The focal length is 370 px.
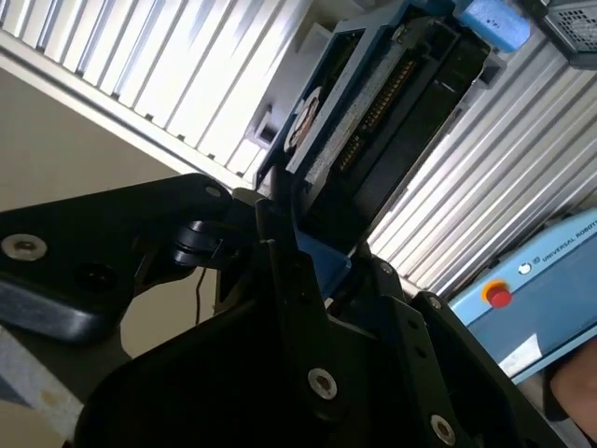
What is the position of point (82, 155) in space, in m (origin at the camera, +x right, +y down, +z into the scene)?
(-0.262, -0.082, 0.448)

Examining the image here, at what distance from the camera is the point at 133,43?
0.394 m

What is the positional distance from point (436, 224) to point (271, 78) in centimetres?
28.2

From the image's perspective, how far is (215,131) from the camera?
436 millimetres

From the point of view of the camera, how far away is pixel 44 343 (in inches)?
2.45

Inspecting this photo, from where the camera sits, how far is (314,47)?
1.237 ft

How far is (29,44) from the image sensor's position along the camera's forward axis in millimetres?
391

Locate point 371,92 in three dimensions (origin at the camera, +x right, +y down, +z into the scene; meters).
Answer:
(0.026, -0.045, 0.128)

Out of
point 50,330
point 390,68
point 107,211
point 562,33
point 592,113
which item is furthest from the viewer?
point 592,113

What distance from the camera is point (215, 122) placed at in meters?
0.432

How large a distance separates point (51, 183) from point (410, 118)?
0.488 meters

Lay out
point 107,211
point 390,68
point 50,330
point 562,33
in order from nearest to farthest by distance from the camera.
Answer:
point 50,330 < point 107,211 < point 390,68 < point 562,33

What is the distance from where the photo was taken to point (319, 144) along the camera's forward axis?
153mm

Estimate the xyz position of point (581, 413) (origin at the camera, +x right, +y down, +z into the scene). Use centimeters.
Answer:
(54.3, 36.6, 69.9)

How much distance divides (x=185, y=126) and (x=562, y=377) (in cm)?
81.8

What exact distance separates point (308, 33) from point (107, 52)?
21.8 cm

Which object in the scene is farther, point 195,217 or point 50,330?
point 195,217

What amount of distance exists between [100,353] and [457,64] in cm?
12.3

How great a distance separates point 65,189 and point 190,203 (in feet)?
1.494

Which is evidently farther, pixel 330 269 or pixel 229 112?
pixel 229 112

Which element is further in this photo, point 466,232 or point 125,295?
point 466,232

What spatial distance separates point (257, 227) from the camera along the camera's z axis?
0.361ft

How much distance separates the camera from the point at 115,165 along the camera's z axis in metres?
0.455
